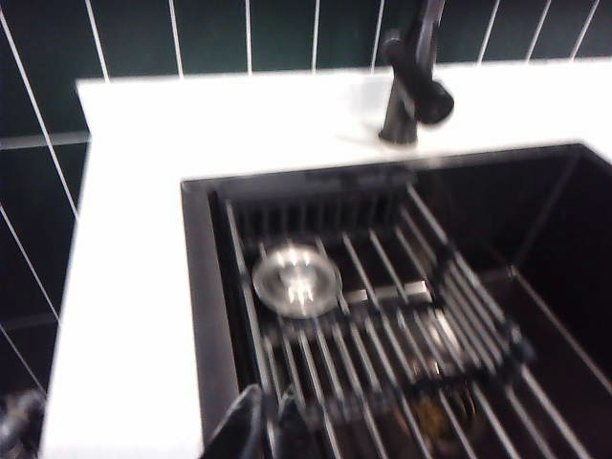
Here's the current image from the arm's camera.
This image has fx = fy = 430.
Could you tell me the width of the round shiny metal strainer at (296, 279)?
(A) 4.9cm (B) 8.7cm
(B) 8.7cm
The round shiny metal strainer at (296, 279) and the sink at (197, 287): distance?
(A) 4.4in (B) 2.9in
(A) 4.4in
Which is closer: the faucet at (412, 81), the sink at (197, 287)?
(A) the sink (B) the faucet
(A) the sink
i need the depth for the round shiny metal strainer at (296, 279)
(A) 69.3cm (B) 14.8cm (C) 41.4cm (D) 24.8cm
(C) 41.4cm
